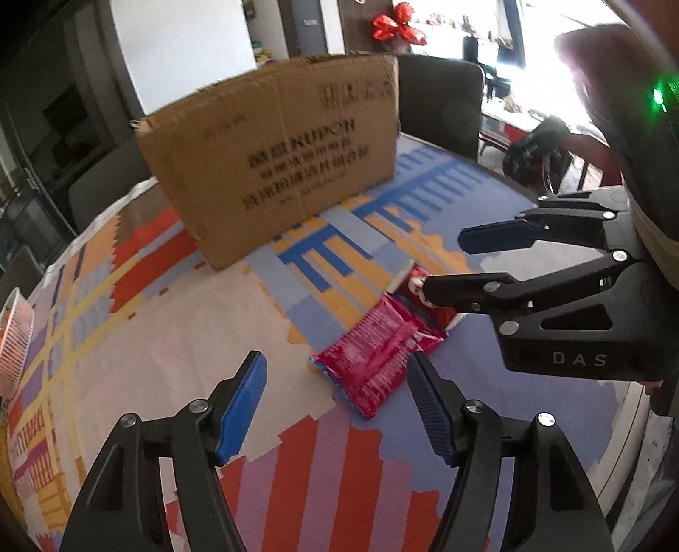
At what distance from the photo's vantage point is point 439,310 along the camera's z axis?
16.6 cm

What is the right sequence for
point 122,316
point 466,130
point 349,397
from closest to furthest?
point 349,397
point 122,316
point 466,130

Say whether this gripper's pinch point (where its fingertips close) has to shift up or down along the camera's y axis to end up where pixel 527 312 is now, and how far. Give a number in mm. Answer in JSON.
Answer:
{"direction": "up", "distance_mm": 26}

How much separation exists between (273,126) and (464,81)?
63.1 cm

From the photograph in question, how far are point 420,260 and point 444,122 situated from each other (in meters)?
0.59

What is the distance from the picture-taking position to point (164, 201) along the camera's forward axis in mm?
357

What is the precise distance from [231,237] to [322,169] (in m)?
0.10

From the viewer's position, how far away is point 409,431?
13.9 centimetres

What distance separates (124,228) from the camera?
1.108 ft

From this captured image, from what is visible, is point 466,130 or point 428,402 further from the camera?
point 466,130

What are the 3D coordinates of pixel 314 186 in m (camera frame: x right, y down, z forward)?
(-0.021, -0.096, 0.231)

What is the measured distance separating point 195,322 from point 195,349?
0.03 m

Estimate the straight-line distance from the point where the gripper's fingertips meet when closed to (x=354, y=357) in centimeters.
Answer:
2.9

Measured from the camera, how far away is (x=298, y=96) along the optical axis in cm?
15.7

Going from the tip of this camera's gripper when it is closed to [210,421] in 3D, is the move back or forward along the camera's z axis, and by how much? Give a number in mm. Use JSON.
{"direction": "back", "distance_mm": 61}

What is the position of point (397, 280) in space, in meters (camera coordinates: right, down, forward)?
(0.047, -0.006, 0.199)

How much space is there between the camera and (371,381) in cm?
14.7

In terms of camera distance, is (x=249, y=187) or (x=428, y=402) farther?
(x=249, y=187)

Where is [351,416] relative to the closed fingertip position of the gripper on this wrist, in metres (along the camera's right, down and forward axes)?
(0.009, 0.045, 0.019)

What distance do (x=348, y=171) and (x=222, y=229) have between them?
0.13 metres

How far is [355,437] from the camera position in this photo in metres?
0.14

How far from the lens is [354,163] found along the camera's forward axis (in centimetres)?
23.8

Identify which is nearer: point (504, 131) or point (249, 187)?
point (249, 187)

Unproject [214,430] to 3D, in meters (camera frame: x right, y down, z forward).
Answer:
(-0.038, 0.044, 0.067)

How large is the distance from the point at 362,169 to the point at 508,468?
0.29 meters

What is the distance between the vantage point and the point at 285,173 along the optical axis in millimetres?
203

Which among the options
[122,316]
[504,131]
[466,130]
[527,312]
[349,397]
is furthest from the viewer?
[504,131]
